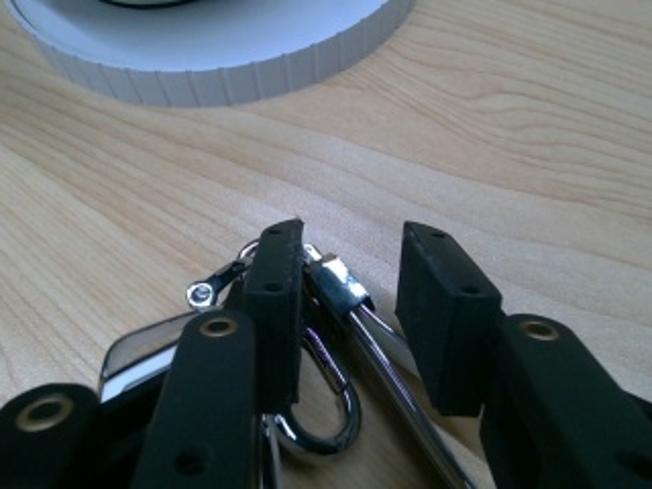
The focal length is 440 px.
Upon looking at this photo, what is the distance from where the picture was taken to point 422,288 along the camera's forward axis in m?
0.083

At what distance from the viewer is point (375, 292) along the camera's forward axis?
0.379 feet

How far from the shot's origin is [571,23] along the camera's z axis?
164 millimetres

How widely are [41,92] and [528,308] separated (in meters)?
0.173

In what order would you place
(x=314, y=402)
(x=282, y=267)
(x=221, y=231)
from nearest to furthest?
(x=282, y=267), (x=314, y=402), (x=221, y=231)

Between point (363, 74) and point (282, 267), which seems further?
point (363, 74)

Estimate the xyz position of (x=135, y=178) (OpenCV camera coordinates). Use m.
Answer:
(-0.059, -0.021, 0.136)

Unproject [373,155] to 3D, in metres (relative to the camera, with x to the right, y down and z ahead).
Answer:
(0.015, -0.028, 0.139)

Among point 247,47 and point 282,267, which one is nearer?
point 282,267

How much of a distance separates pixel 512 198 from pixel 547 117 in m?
0.035

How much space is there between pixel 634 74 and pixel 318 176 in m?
0.115

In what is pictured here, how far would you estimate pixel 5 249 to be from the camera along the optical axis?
12.5 cm

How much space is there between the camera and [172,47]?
0.142m

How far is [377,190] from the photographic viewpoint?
0.133m

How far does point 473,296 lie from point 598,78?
12.5 cm

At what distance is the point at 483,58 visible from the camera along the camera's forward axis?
157mm

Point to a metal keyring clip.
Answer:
(333, 406)

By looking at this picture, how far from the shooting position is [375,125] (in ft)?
0.472
